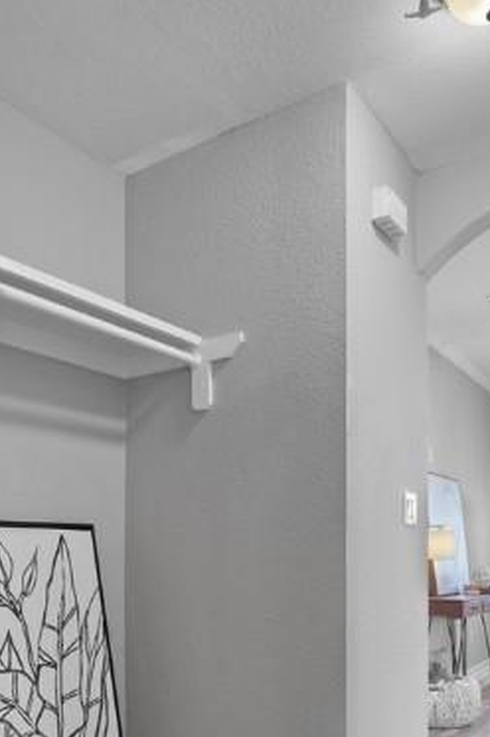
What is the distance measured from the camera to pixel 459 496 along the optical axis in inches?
251

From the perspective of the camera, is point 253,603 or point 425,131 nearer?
point 253,603

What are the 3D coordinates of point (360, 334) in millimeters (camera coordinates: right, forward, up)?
(354, 2442, 85)

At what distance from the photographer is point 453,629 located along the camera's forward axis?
5.72 meters

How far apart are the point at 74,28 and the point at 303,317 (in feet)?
3.42

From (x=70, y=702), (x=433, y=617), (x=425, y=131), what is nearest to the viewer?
(x=70, y=702)

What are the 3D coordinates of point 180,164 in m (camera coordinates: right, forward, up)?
(-0.25, 2.85, 0.71)

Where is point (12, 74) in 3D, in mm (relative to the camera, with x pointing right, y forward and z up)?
(-711, 2360, 864)

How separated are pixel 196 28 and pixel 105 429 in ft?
4.14

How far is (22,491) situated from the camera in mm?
2245

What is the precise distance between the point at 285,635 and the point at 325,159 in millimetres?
1502

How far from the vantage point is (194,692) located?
2359 mm

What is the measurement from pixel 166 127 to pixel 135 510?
4.38 feet

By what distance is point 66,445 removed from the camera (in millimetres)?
2462

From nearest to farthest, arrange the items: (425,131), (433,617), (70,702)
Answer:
(70,702) < (425,131) < (433,617)

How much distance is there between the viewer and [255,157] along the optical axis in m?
2.68

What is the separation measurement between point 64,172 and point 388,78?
3.56 ft

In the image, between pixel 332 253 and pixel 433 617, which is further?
pixel 433 617

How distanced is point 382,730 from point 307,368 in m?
1.22

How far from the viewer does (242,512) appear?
7.91 ft

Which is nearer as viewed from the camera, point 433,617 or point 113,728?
point 113,728

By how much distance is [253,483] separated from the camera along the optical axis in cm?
241

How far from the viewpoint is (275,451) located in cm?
239
